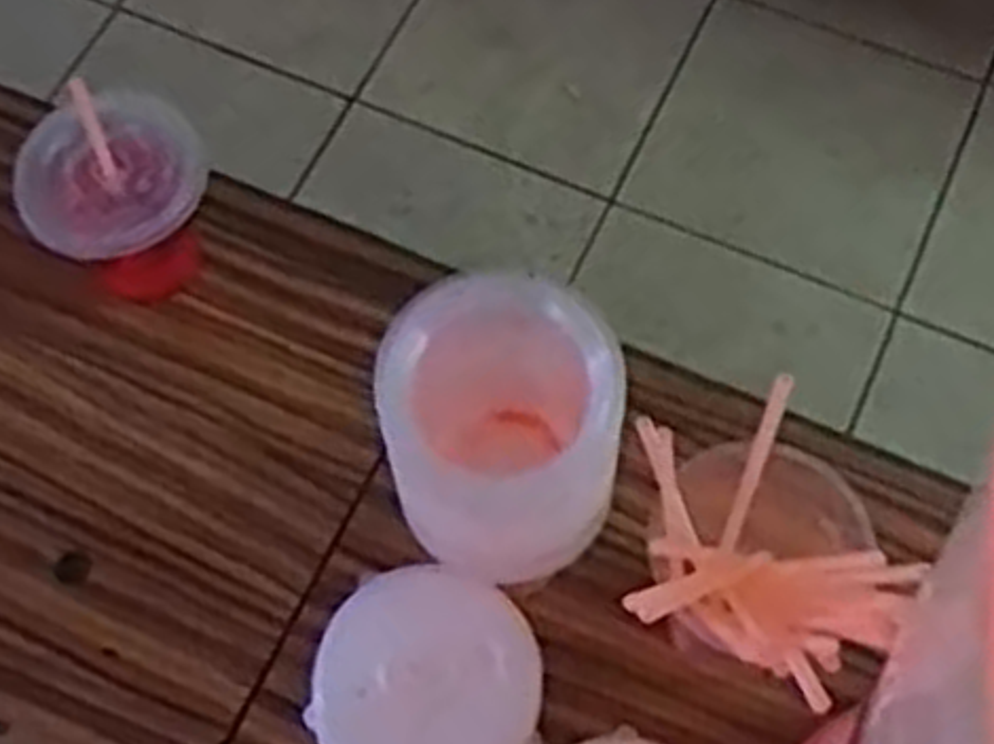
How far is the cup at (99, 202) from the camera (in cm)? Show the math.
Opposite edges: (120, 88), (120, 297)
Physical span: about 10.6 cm
Apparent span = 297 - 88 = 209 px
Focal length: about 1480 px
Distance = focal length * physical span / apparent span = 1480 * 10.6 / 209 = 75.1 cm
